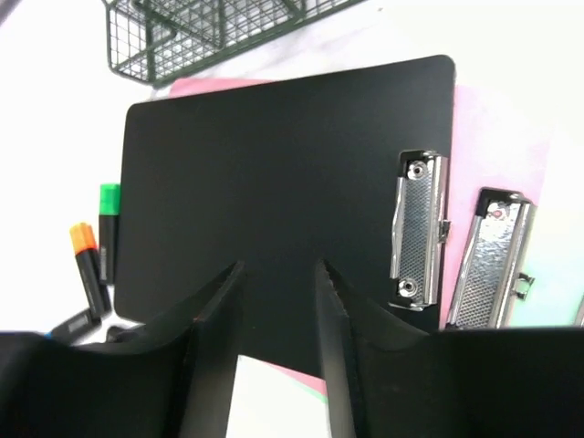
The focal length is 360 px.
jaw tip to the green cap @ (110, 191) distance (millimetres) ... 282
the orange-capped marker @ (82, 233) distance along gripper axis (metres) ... 0.159
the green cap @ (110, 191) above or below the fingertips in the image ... above
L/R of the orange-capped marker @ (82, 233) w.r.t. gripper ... left
